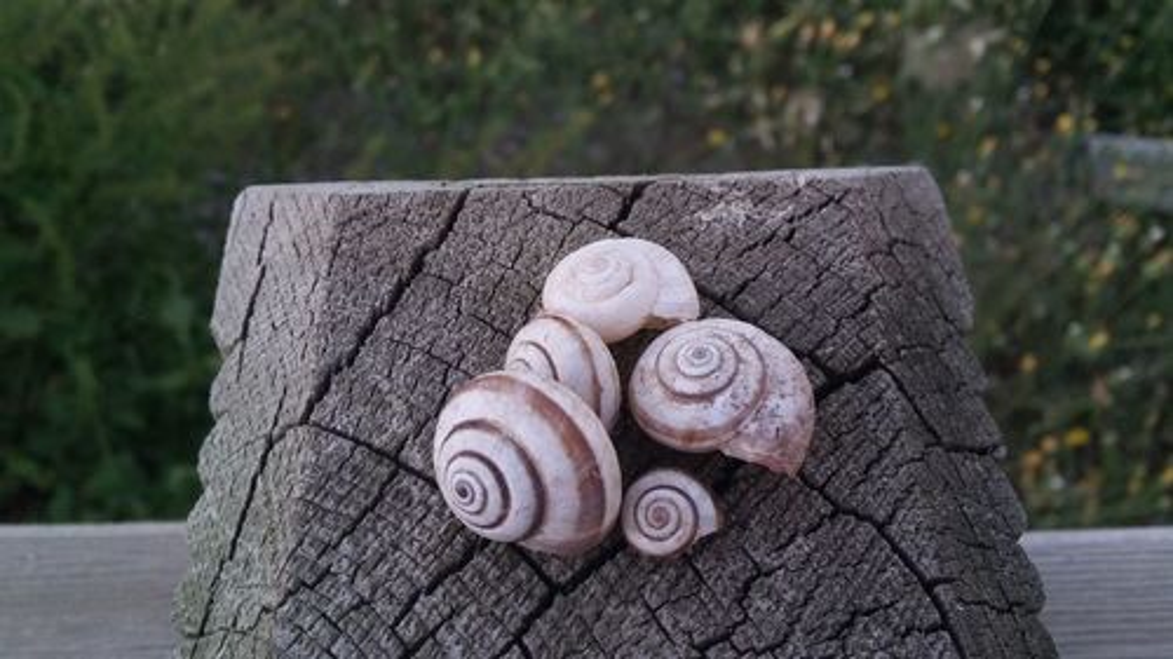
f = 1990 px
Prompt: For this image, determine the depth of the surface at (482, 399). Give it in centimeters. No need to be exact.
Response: 19 cm

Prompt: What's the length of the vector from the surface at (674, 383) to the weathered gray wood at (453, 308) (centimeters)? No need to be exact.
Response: 3 cm

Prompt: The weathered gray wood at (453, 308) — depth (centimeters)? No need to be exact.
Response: 21 cm

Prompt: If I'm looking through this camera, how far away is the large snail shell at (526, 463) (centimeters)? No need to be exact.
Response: 19 cm

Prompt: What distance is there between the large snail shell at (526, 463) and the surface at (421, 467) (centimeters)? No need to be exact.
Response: 2 cm

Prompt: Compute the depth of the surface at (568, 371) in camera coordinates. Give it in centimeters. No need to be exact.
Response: 19 cm

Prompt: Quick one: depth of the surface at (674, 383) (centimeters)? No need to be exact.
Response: 19 cm

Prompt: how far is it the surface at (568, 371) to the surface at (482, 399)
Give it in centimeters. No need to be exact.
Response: 1 cm

